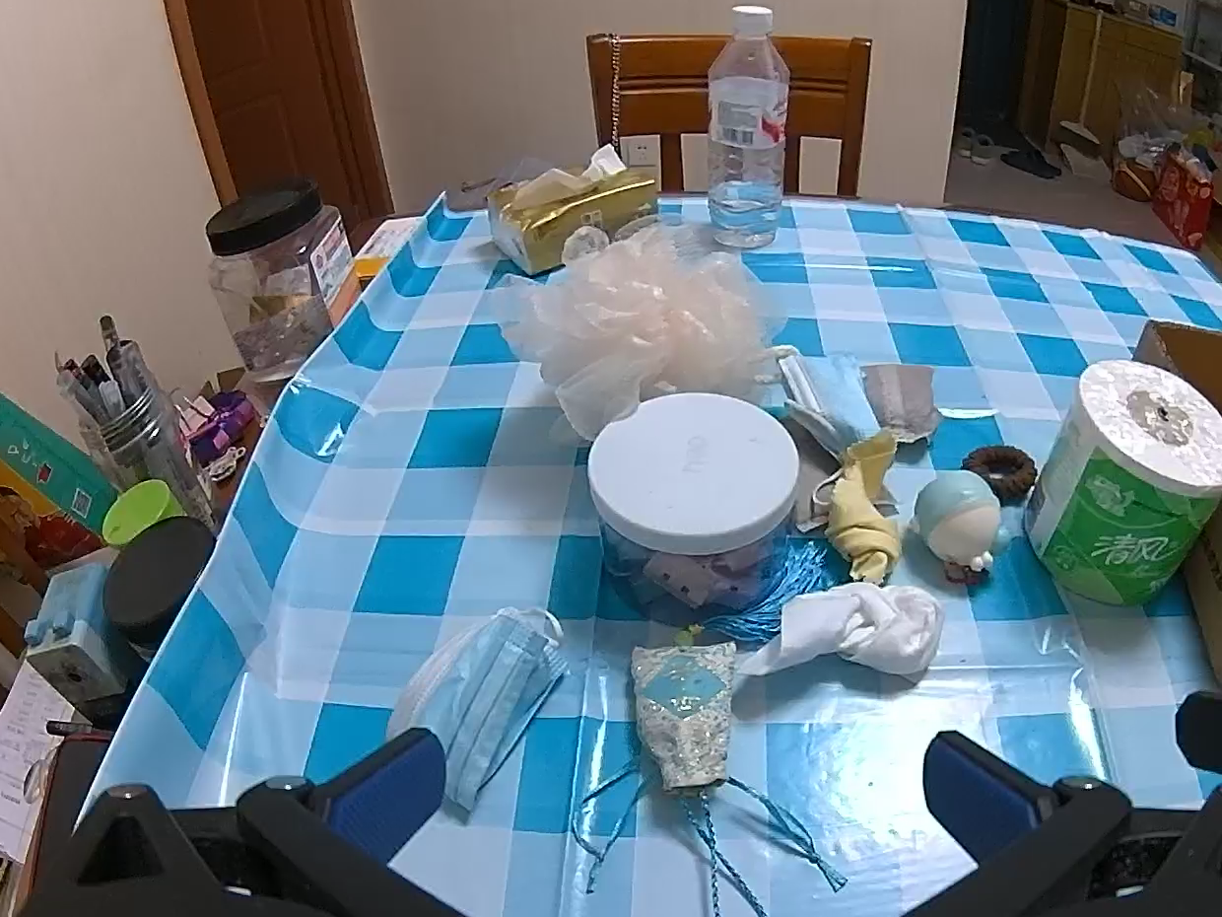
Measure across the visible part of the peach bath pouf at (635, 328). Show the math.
Real size ~ 14.3 cm
Edge pixels: (518, 356), (764, 299)
Size in pixels = sqrt((764 - 518)**2 + (356 - 299)**2) = 253 px
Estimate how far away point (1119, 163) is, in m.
2.822
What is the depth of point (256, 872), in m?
0.081
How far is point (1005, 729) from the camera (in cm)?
32.0
